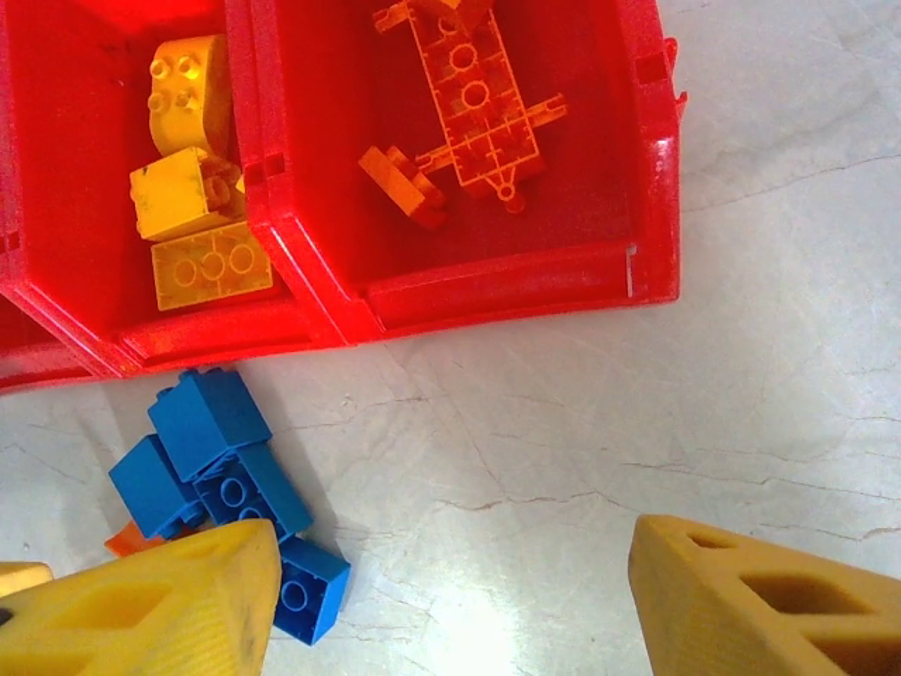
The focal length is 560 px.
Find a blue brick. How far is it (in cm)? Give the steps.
Location: (207, 416)
Edges: (181, 374), (225, 454)
Size in the image = sqrt((225 - 181)**2 + (454 - 374)**2) = 91 px
Actual size ~ 4.3 cm
Distance from the camera = focal length * actual size / size in the image = 560 * 4.3 / 91 = 26.5 cm
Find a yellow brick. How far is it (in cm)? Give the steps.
Location: (183, 193)
Edges: (176, 154), (197, 231)
Size in the image = sqrt((197 - 176)**2 + (231 - 154)**2) = 80 px
Actual size ~ 3.5 cm
Distance from the camera = focal length * actual size / size in the image = 560 * 3.5 / 80 = 24.5 cm
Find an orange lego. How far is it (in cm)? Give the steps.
Location: (493, 151)
Edges: (461, 32), (513, 212)
Size in the image = sqrt((513 - 461)**2 + (212 - 32)**2) = 187 px
Actual size ~ 7.3 cm
Distance from the camera = focal length * actual size / size in the image = 560 * 7.3 / 187 = 21.9 cm
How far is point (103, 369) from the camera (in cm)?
25.4
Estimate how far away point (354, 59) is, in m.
0.22
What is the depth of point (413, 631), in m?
0.24
